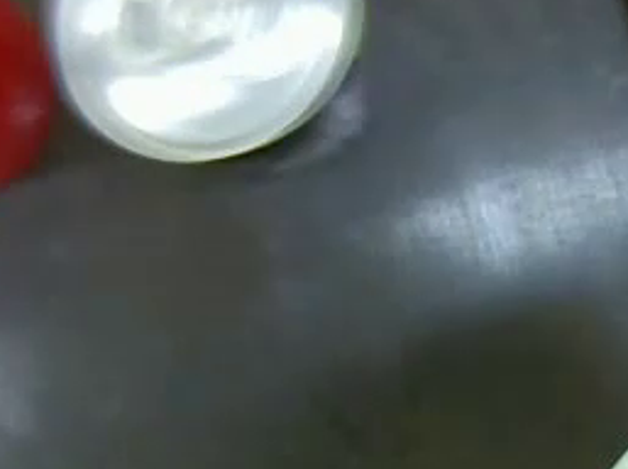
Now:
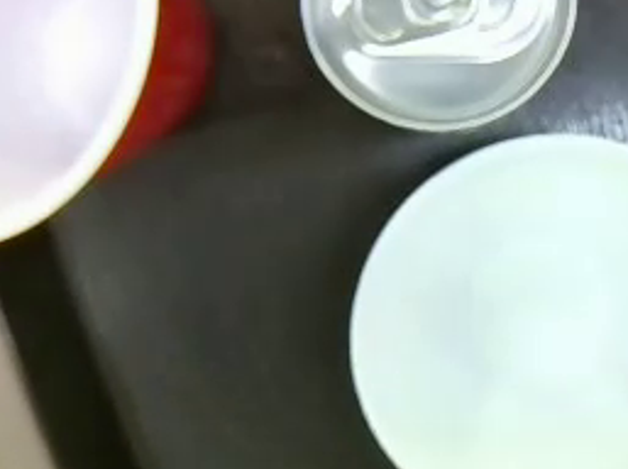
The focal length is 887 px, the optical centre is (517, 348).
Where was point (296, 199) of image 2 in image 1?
[135, 250]
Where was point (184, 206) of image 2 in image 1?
[24, 258]
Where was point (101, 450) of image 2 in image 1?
out of view
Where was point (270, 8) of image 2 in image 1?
hidden
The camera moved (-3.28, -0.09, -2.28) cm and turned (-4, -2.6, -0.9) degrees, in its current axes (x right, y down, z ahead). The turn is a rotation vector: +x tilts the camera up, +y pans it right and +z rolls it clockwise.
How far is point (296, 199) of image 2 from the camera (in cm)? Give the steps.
In image 1: (135, 250)
Lens distortion: too large to triangulate
Estimated depth ≈ 27.3 cm
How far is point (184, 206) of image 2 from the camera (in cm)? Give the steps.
In image 1: (24, 258)
Lens distortion: too large to triangulate
Estimated depth ≈ 27.0 cm
